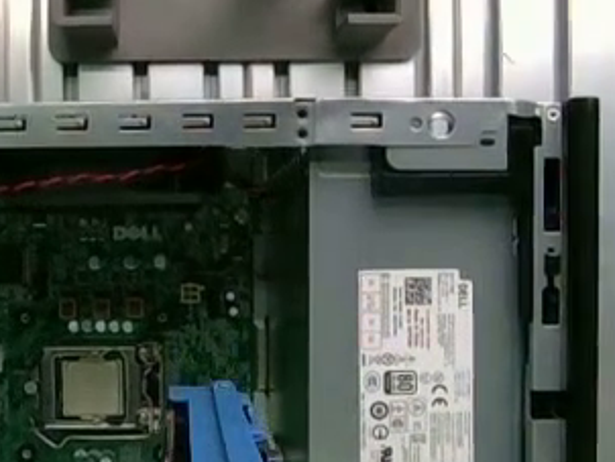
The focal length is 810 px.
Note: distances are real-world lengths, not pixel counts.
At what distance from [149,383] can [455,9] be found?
27.1cm

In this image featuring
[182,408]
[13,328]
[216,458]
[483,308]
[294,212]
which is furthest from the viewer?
[13,328]

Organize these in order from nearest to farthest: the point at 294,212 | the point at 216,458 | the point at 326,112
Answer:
the point at 216,458, the point at 326,112, the point at 294,212

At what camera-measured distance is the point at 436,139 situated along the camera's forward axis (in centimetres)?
29.7

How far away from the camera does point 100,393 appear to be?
422 mm

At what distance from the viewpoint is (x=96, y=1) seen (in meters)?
0.422

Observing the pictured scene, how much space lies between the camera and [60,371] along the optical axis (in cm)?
41.9

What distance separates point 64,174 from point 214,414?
11.5cm

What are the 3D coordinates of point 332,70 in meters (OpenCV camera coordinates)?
(0.013, -0.090, 0.464)

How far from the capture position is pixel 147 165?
0.948ft

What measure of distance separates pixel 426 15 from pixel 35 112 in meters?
0.269

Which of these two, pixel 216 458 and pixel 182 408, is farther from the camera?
pixel 182 408

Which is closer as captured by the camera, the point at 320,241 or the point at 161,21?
the point at 320,241

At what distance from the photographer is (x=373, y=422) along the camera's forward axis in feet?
1.003

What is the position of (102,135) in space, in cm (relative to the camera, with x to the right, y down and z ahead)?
(-7.2, -3.4, 27.7)

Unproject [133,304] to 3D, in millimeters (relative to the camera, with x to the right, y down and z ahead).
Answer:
(-93, 39, 422)

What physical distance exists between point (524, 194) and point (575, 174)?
0.060 ft

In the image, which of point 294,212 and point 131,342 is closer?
point 294,212

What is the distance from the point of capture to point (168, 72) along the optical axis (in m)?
0.448

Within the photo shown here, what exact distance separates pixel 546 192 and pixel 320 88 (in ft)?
0.610

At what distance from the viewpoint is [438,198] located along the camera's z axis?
12.19 inches

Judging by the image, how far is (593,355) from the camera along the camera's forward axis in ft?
0.996

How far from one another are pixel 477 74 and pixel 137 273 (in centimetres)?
22.2
